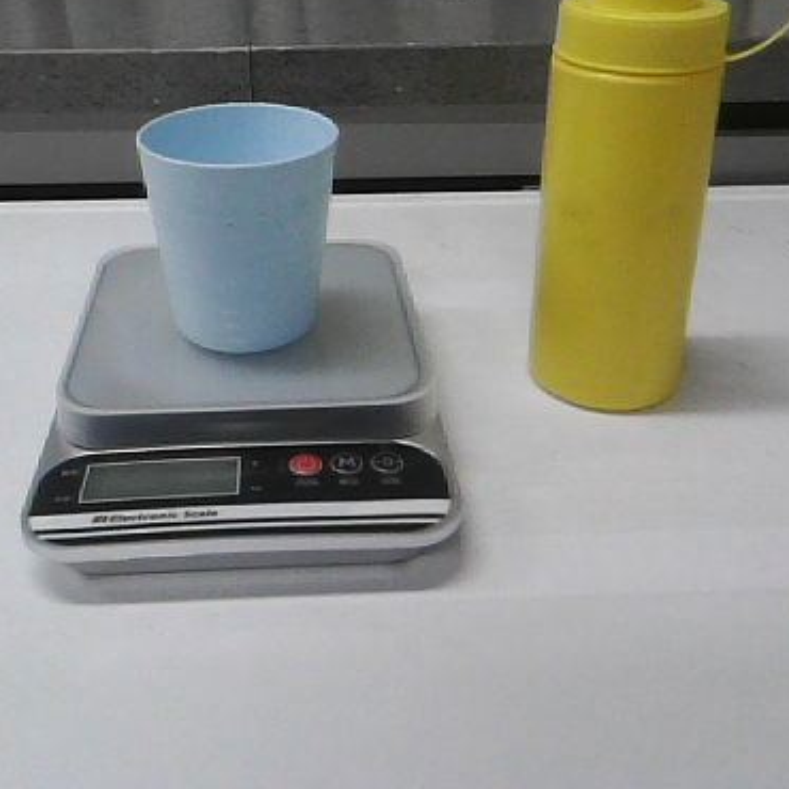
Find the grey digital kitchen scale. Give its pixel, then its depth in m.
(169, 453), 0.377 m
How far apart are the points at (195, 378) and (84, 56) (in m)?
0.287
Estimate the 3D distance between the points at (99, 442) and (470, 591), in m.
0.140
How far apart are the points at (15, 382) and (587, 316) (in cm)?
24.8
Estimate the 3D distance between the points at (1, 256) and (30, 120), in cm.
10.6
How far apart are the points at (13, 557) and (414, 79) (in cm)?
38.4
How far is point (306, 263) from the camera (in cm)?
39.5
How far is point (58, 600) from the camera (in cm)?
34.0
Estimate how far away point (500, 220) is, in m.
0.630
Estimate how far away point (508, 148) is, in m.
0.668
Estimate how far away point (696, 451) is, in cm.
41.1
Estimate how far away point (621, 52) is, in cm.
38.0
